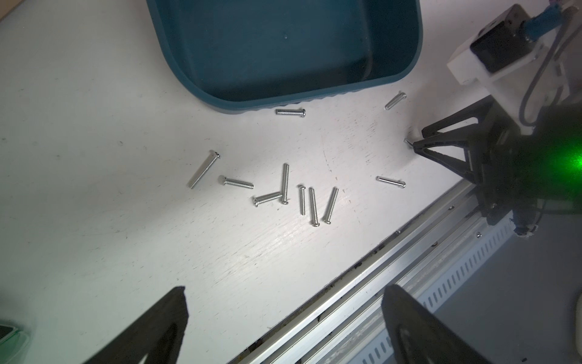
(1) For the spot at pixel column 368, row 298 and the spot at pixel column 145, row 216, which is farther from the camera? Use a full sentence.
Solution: For the spot at pixel column 368, row 298 versus the spot at pixel column 145, row 216, the deeper object is the spot at pixel column 368, row 298.
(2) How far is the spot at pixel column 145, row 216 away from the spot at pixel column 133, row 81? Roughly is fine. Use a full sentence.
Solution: The 3D distance between the spot at pixel column 145, row 216 and the spot at pixel column 133, row 81 comes to 5 inches.
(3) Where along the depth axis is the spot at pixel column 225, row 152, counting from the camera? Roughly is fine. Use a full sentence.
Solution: Seen from the camera, the spot at pixel column 225, row 152 lies at a depth of 9 inches.
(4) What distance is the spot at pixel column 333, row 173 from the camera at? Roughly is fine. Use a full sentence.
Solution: The range from the camera to the spot at pixel column 333, row 173 is 10 inches.
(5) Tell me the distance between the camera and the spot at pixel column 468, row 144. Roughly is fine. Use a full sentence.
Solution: The camera's distance to the spot at pixel column 468, row 144 comes out to 9 inches.
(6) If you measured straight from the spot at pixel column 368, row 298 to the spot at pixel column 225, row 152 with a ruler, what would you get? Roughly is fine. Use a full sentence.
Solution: The straight-line distance between the spot at pixel column 368, row 298 and the spot at pixel column 225, row 152 is 10 inches.
